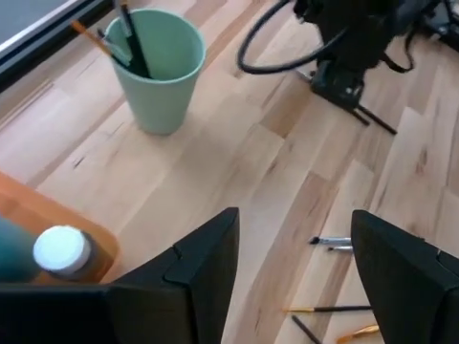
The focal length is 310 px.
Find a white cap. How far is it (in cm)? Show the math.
Position in the image: (61, 247)
Endpoints: (43, 232), (79, 268)
Size in pixels = sqrt((79 - 43)^2 + (268 - 232)^2) = 51 px
True size: about 3.1 cm
Depth = focal length * true size / size in pixels = 310 * 3.1 / 51 = 18.8 cm
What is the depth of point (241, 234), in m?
0.33
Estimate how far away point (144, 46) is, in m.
0.29
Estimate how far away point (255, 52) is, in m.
0.43
